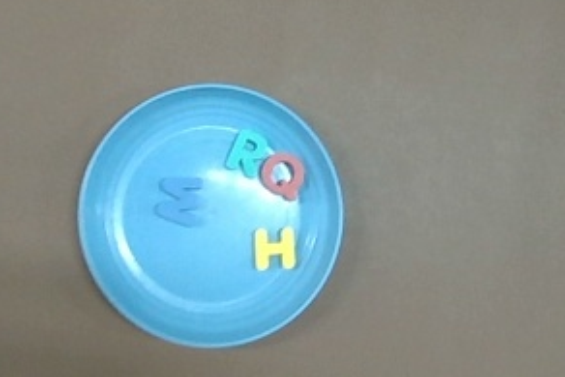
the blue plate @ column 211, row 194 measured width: 19.6 cm
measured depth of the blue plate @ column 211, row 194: 57.8 cm
